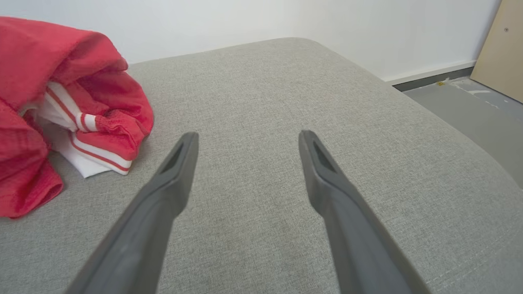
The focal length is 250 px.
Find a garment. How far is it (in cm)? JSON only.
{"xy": [5, 107], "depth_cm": 18.2}
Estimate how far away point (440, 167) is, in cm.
24.0
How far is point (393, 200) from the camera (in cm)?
21.4
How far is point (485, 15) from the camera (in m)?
0.881
